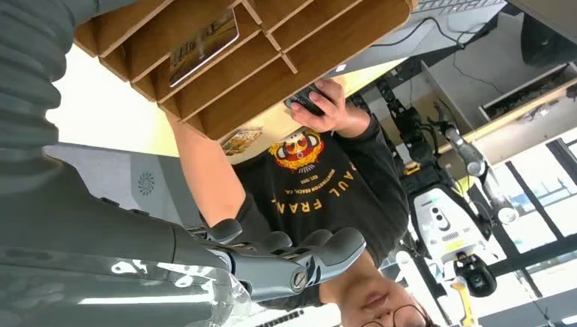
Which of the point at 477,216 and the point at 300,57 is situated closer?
the point at 300,57

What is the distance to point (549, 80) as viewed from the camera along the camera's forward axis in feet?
7.704

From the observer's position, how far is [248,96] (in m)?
0.250

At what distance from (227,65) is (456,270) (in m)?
2.037

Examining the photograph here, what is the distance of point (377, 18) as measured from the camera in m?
0.221

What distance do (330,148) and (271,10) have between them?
561mm

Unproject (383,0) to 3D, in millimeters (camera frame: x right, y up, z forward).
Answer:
(64, 110, 219)

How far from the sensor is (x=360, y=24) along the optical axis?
0.224m

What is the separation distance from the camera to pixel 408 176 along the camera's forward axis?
1960 mm

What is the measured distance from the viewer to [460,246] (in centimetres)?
175.0

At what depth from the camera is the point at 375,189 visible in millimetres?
744

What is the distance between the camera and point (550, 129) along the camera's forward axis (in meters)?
2.499

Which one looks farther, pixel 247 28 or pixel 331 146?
pixel 331 146

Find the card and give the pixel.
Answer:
(201, 41)

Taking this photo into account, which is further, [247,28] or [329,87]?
[329,87]

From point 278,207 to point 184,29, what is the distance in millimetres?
537

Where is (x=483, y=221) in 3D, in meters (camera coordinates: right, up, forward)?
(1.040, -0.309, 1.770)
